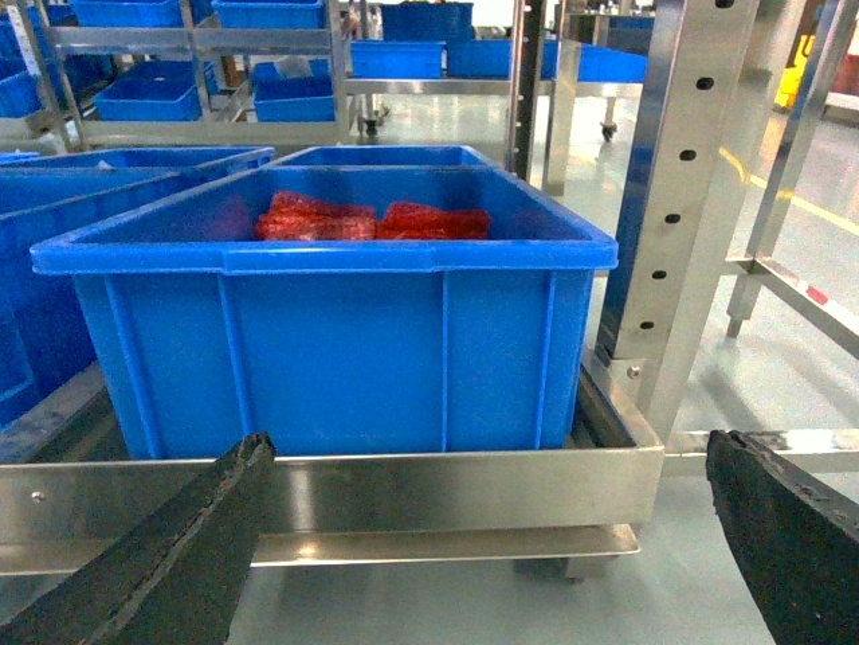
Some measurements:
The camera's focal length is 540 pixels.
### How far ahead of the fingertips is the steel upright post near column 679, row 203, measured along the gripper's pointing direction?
340 mm

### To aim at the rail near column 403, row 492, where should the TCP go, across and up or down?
38 mm left; 224 mm down

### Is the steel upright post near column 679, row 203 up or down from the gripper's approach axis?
down

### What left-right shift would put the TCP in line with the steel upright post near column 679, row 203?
173 mm right

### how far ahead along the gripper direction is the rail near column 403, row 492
201 mm

